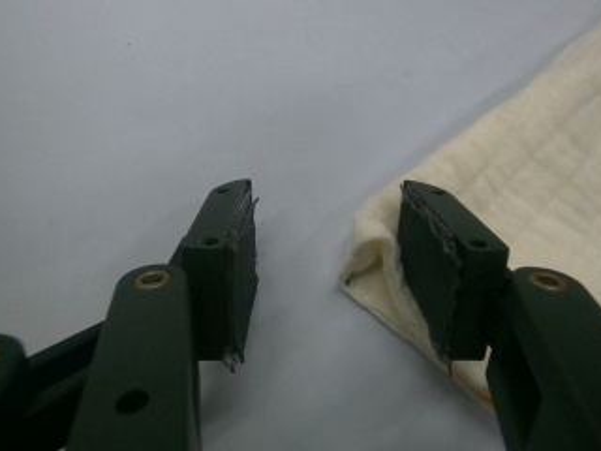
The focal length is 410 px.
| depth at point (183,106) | 13.3 cm |
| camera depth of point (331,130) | 13.0 cm |
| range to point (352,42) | 14.9 cm |
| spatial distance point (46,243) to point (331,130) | 8.9 cm |
